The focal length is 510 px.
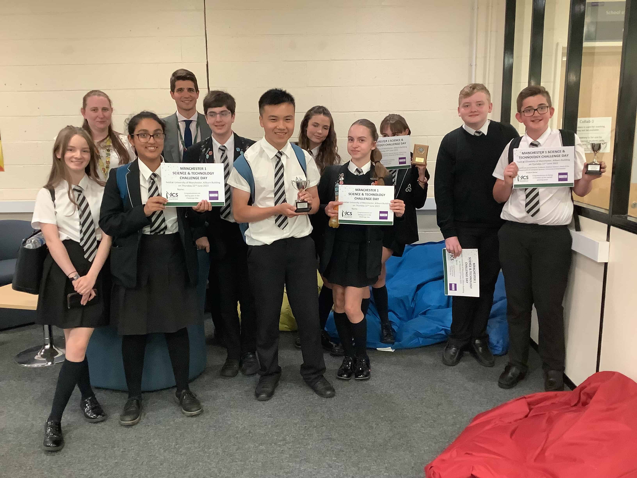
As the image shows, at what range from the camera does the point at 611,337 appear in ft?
8.07

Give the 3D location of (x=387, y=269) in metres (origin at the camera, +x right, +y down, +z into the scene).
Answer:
(0.58, 0.26, 4.31)

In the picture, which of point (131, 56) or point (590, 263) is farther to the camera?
point (131, 56)

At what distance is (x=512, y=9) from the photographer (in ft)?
13.9

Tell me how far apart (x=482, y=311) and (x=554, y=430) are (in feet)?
4.14

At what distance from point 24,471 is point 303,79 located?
3.50 meters

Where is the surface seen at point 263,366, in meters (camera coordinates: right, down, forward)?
(-0.30, 0.70, 2.82)

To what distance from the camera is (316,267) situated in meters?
2.76

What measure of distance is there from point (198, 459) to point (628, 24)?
271cm

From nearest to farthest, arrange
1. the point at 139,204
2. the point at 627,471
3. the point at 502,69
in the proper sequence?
the point at 627,471, the point at 139,204, the point at 502,69

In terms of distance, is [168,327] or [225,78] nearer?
[168,327]

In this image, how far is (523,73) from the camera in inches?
160

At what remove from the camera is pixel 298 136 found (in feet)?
14.3

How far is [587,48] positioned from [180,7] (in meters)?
3.18

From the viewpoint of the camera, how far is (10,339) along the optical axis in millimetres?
3773

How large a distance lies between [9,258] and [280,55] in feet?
9.24

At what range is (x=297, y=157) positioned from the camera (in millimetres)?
2674

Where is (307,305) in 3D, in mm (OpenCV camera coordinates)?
(-60, 357, 2746)

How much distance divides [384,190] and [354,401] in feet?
3.68

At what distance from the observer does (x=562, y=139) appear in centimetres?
257

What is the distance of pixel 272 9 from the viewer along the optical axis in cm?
439

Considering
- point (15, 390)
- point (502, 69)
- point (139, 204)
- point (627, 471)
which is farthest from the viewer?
point (502, 69)

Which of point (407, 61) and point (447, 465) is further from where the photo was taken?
point (407, 61)
